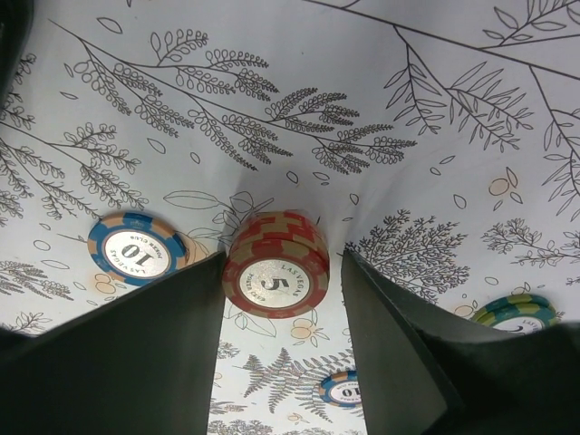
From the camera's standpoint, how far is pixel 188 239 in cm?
14.6

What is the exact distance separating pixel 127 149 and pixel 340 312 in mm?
119

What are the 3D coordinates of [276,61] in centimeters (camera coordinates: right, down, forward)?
(-0.3, -4.6, 10.3)

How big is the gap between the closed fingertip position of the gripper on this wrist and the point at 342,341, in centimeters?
6.9

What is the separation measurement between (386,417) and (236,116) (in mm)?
94

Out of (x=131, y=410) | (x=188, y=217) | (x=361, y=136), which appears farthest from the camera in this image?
(x=188, y=217)

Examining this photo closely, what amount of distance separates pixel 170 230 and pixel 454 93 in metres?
0.112

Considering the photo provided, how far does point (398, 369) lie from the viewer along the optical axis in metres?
0.073

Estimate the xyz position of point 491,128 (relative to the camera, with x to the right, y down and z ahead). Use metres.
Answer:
(0.067, -0.030, 0.115)

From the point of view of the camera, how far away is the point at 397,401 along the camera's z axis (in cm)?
7.5

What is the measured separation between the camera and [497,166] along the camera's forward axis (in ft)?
0.406

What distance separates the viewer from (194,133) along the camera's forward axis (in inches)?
4.61

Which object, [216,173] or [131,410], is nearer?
[131,410]

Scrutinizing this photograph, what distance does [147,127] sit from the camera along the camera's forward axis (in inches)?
4.56

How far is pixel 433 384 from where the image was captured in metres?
0.057

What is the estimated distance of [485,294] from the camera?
166mm

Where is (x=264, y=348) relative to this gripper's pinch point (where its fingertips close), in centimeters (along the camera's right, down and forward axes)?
(-1.1, 5.3, 4.4)

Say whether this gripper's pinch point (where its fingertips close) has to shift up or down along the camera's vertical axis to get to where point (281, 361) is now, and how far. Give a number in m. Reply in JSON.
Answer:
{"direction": "down", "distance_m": 0.063}

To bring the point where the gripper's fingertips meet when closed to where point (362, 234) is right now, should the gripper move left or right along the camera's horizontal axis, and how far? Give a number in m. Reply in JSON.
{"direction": "right", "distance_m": 0.032}

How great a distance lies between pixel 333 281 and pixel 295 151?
0.067 metres

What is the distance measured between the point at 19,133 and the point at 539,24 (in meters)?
0.162

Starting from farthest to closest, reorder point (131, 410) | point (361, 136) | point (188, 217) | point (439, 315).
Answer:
point (188, 217) > point (361, 136) > point (439, 315) > point (131, 410)

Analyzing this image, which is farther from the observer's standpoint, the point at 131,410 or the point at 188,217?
the point at 188,217

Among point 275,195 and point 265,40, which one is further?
point 275,195

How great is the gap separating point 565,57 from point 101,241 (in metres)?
0.170

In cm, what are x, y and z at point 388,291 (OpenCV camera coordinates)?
(2.8, 2.0, 9.8)

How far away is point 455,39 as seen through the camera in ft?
0.326
